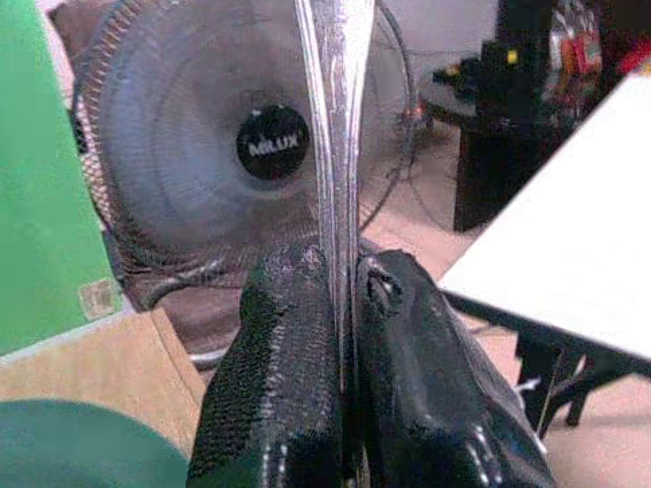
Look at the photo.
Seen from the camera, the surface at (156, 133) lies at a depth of 0.623 m.
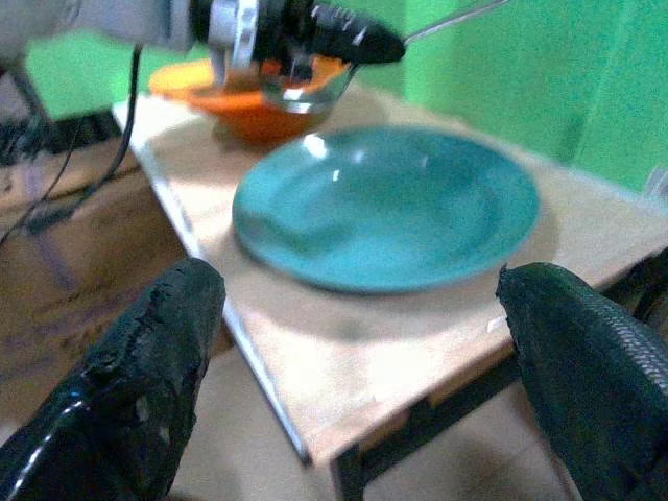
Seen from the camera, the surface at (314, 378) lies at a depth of 0.237 m.
